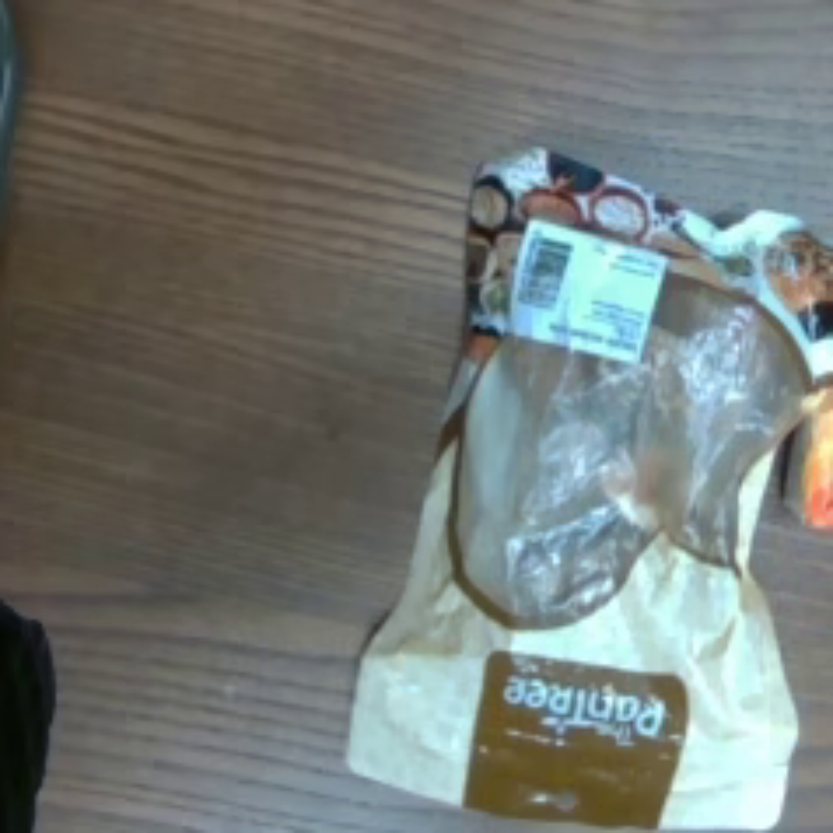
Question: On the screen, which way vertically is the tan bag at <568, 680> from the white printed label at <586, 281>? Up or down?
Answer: Down

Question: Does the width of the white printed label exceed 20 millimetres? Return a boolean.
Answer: True

